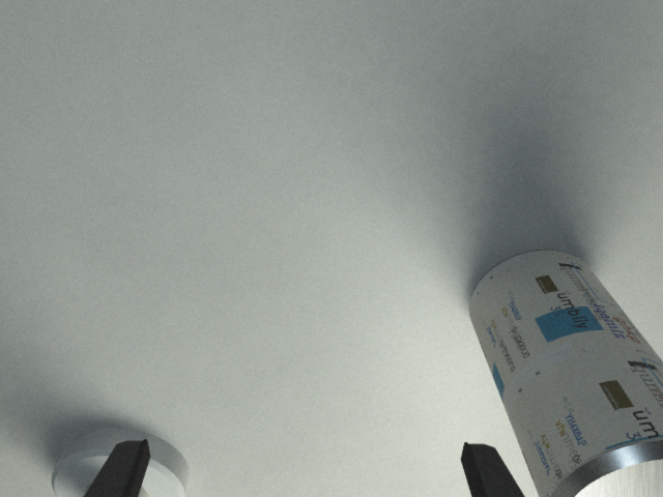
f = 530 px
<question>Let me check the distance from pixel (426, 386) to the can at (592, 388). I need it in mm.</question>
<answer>approximately 140 mm</answer>
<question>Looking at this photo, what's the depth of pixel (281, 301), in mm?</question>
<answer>approximately 290 mm</answer>
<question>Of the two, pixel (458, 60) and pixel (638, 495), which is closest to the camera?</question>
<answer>pixel (638, 495)</answer>
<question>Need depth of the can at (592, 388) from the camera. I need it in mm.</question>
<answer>approximately 198 mm</answer>
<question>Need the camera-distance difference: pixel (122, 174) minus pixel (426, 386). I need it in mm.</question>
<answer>approximately -81 mm</answer>
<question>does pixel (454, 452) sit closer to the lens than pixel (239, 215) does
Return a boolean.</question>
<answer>false</answer>
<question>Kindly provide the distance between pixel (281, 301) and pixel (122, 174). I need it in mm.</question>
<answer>approximately 106 mm</answer>
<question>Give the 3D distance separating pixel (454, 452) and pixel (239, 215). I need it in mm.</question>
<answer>approximately 226 mm</answer>
